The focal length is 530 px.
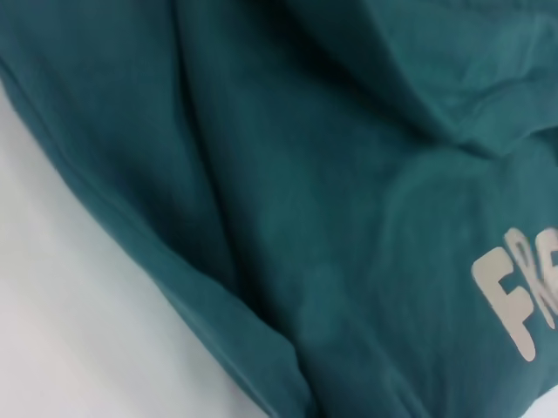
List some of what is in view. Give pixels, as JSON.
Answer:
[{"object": "shirt", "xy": [331, 219]}]

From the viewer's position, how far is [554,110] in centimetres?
31.0
